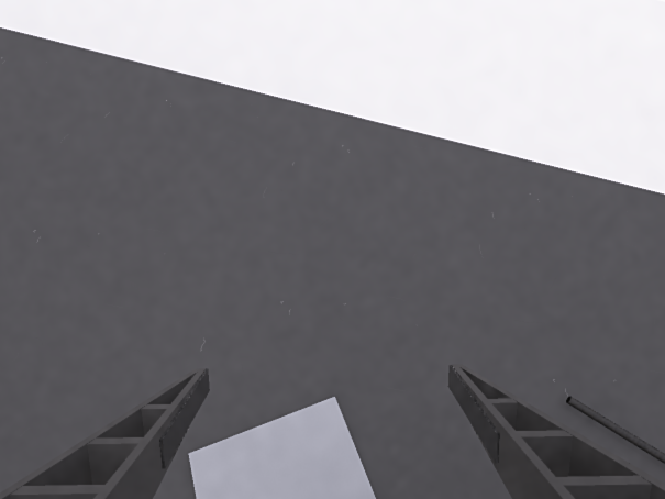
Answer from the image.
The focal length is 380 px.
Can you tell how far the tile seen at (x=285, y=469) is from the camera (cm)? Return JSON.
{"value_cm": 20.1}
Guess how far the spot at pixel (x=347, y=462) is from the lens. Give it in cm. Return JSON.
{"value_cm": 20.7}
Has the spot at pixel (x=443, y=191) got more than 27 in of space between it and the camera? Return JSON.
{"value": false}
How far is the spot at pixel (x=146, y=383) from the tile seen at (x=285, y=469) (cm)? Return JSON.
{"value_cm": 9.6}
